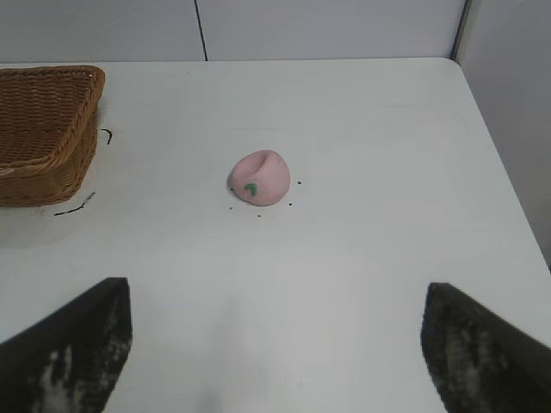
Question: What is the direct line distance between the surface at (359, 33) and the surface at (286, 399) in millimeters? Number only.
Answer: 536

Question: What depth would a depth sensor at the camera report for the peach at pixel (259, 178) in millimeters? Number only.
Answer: 464

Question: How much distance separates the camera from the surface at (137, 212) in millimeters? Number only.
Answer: 491

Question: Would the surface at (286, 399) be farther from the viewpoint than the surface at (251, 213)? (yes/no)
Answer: No.

